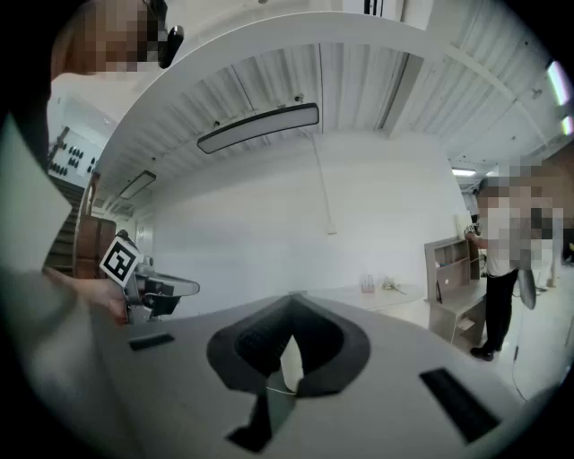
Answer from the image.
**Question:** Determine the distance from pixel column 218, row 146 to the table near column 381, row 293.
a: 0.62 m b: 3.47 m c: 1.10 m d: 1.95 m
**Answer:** d: 1.95 m

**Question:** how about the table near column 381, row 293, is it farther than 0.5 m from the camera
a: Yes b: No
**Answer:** a: Yes

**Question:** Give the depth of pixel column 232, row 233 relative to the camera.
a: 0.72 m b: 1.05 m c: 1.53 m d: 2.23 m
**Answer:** c: 1.53 m

